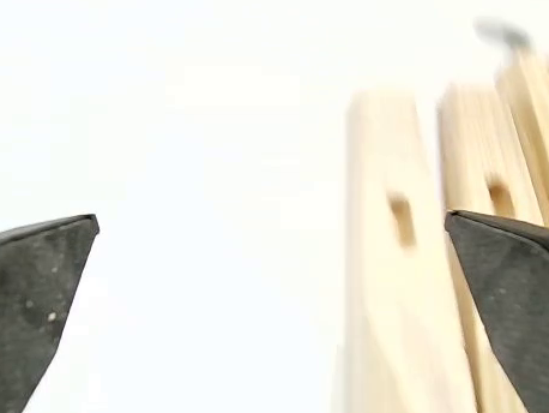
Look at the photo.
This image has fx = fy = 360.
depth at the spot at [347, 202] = 19 centimeters
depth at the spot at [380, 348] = 14 centimeters
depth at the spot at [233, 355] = 13 centimeters
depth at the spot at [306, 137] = 22 centimeters
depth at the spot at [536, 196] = 19 centimeters
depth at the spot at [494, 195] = 20 centimeters
